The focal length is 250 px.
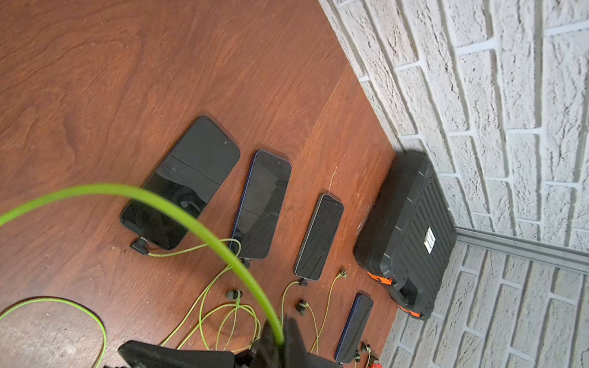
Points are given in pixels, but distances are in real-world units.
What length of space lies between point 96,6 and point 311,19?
0.977ft

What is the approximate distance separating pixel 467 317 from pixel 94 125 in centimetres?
90.6

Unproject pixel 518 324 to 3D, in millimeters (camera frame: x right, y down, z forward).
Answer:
(555, 326, 650)

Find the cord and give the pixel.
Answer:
(104, 187)

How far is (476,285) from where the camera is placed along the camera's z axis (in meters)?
0.74

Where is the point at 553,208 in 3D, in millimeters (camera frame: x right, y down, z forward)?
(562, 50, 576)

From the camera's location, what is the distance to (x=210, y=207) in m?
0.33

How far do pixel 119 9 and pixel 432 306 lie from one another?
0.89 metres

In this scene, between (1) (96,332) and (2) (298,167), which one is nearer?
(1) (96,332)

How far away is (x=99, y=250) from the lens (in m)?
0.25

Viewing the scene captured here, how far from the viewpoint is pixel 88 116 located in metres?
0.23

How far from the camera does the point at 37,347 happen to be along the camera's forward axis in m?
0.23

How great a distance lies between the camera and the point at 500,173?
0.56 metres

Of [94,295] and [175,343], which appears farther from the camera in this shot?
[175,343]

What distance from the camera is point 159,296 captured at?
29.7 centimetres

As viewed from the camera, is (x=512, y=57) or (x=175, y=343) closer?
(x=175, y=343)

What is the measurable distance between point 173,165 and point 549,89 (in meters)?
0.53

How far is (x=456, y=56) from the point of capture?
40.3 centimetres
